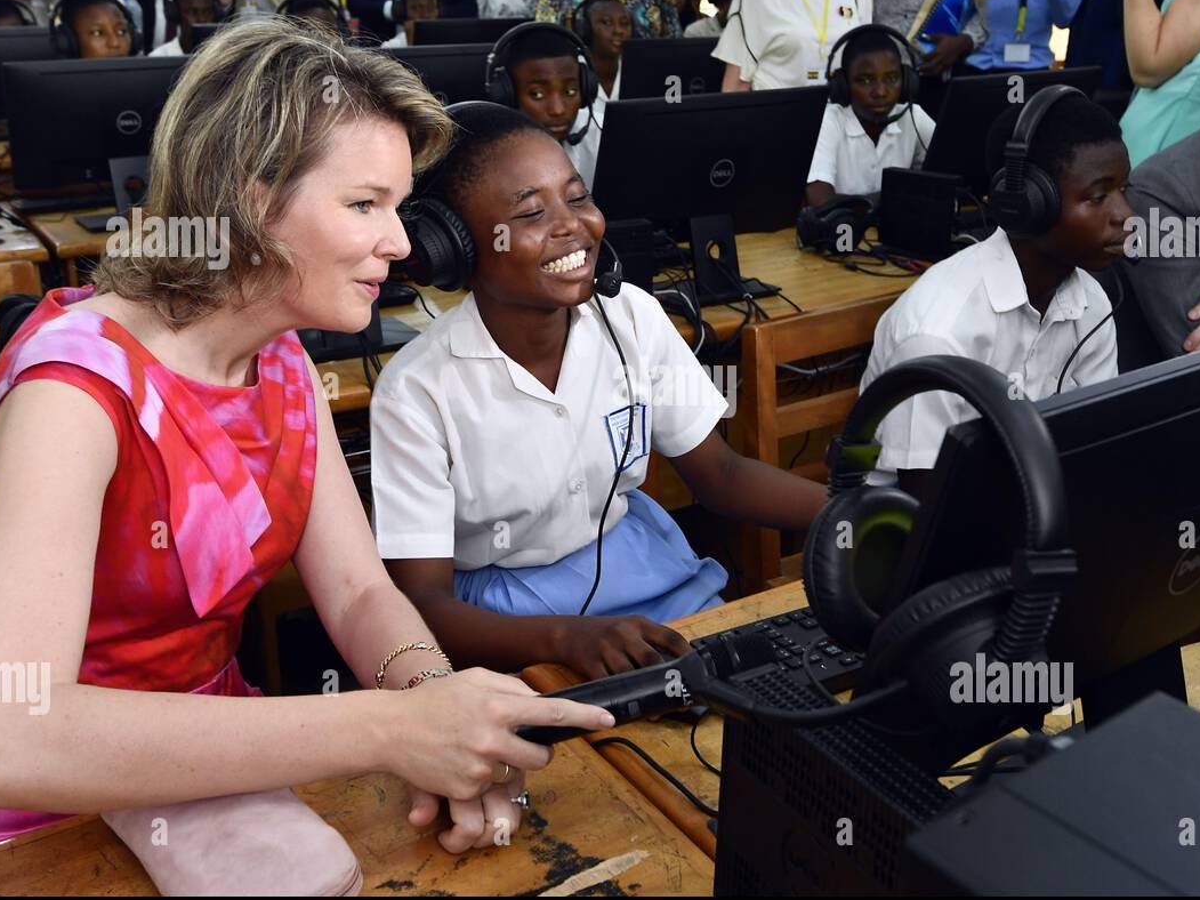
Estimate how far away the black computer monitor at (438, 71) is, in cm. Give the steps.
Edge pixels: (384, 50), (491, 48)
True size ≈ 24.4 cm
Apparent size = √((491 − 384)² + (50 − 48)²) = 107 px
Focal length ≈ 1260 px
Distance from the camera = focal length × true size / apparent size = 1260 × 24.4 / 107 = 287.3 cm
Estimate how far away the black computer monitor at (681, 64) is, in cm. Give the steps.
Edge pixels: (621, 68), (724, 68)
True size ≈ 29.6 cm
Apparent size = 724 − 621 = 103 px
Distance from the camera = focal length × true size / apparent size = 1260 × 29.6 / 103 = 362.1 cm
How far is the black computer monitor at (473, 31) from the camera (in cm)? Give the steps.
Edge pixels: (416, 23), (533, 20)
True size ≈ 39.1 cm
Apparent size = √((533 − 416)² + (23 − 20)²) = 117 px
Distance from the camera = focal length × true size / apparent size = 1260 × 39.1 / 117 = 421.1 cm
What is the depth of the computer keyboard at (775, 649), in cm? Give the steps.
Edge pixels: (691, 643), (860, 663)
True size ≈ 15.2 cm
Apparent size = √((860 − 691)² + (663 − 643)²) = 170 px
Distance from the camera = focal length × true size / apparent size = 1260 × 15.2 / 170 = 112.7 cm
